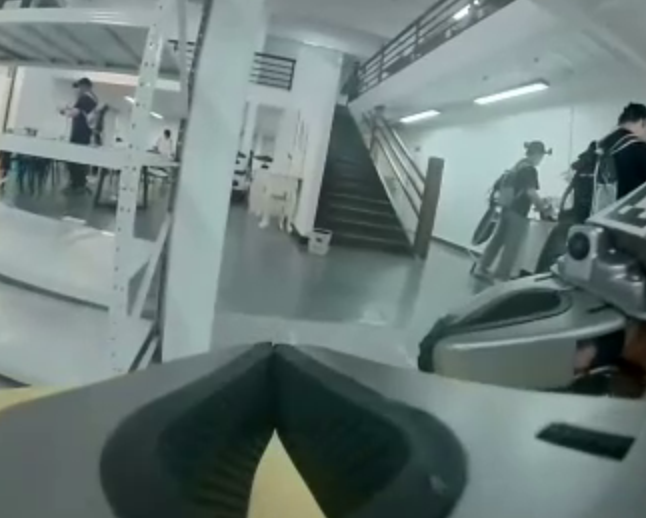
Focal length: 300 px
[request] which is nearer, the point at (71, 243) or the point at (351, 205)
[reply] The point at (71, 243).
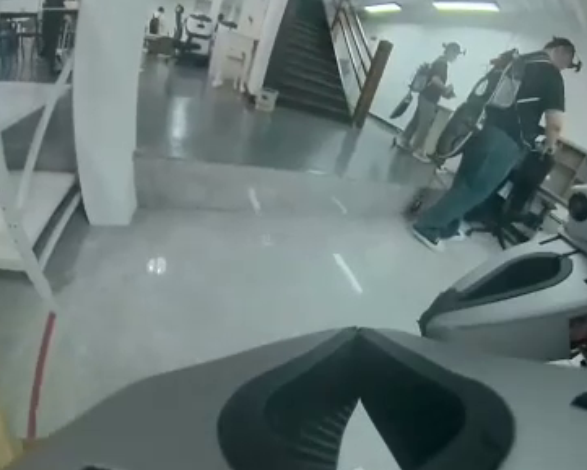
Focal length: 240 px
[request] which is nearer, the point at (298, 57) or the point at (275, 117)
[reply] The point at (275, 117).
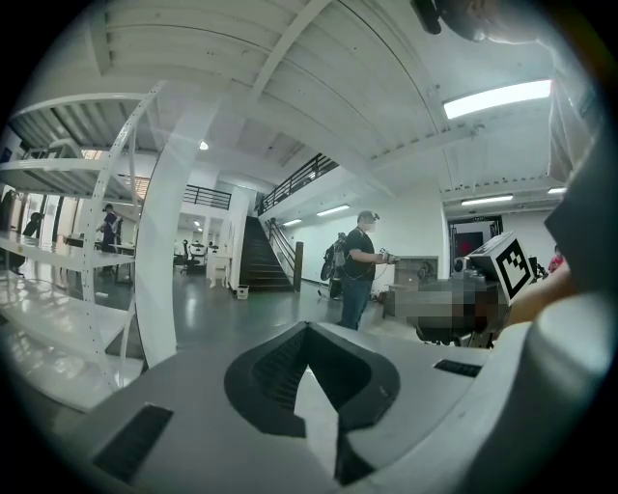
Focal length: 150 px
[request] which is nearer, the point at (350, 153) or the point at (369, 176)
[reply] The point at (350, 153).
